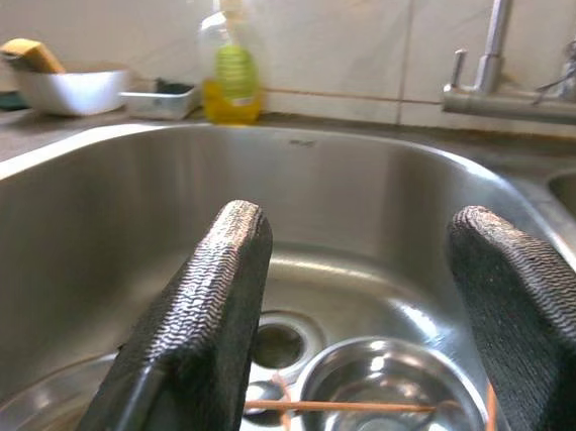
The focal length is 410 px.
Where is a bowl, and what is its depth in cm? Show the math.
Pixel: (394, 370)
Edge pixels: (297, 384), (471, 384)
Apparent size = 471 - 297 = 174 px
True size: about 15.1 cm
Depth = focal length * true size / apparent size = 410 * 15.1 / 174 = 35.6 cm
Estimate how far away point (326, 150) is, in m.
0.507
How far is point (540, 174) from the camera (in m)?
0.406
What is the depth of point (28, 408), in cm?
33.5
